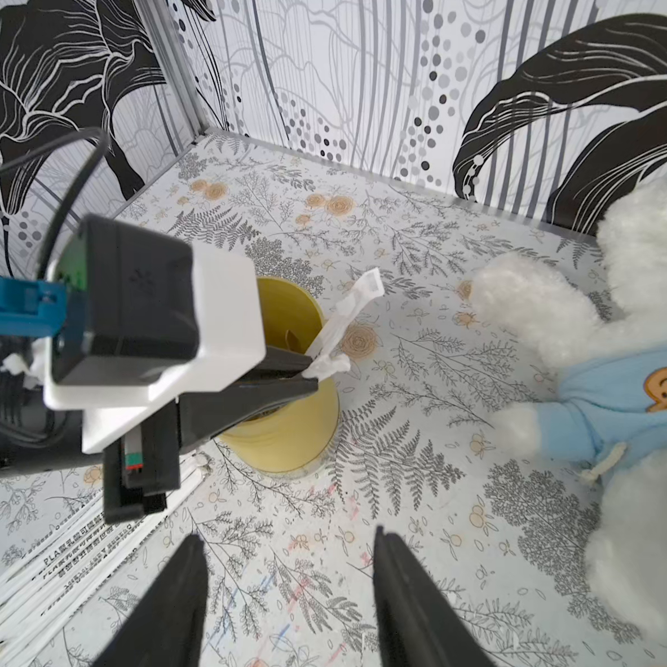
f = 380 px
Q: How distant is the mustard-yellow cup from the gripper fingertips?
A: Close to 176mm.
